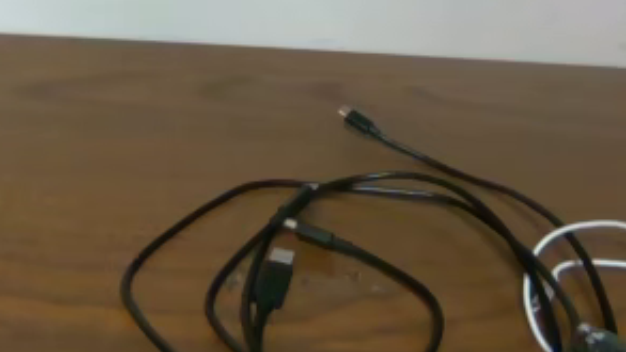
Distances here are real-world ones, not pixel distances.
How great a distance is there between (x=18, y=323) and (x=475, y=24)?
45.8 centimetres

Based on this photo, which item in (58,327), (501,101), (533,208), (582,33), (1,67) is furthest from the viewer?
(582,33)

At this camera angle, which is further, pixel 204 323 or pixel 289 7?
pixel 289 7

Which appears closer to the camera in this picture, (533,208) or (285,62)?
(533,208)

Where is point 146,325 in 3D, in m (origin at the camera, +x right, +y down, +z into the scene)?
(-0.078, 0.070, 0.317)

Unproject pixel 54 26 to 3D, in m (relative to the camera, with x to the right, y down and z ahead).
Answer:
(-0.222, -0.129, 0.567)

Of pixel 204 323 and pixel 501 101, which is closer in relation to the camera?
pixel 204 323

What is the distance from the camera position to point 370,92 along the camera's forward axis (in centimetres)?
55.6

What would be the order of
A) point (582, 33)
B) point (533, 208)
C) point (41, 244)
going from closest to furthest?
1. point (41, 244)
2. point (533, 208)
3. point (582, 33)

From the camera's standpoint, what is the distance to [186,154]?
0.447 m

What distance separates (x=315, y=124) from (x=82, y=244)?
20.2 centimetres

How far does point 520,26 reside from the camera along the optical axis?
0.625 metres

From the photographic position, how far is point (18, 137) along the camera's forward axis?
17.18 inches

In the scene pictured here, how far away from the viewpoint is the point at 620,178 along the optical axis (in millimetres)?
497

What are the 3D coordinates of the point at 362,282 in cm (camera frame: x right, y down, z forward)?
(2.4, 5.5, 36.8)

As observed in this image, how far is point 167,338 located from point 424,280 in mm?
140

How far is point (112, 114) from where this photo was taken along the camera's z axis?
47.7 centimetres

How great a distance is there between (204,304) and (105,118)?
0.193 metres

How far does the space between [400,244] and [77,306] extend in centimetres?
18.0

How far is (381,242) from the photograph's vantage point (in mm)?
400

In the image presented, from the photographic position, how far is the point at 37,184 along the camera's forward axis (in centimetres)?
39.7

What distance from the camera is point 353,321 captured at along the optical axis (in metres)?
0.345

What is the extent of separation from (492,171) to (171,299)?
243mm
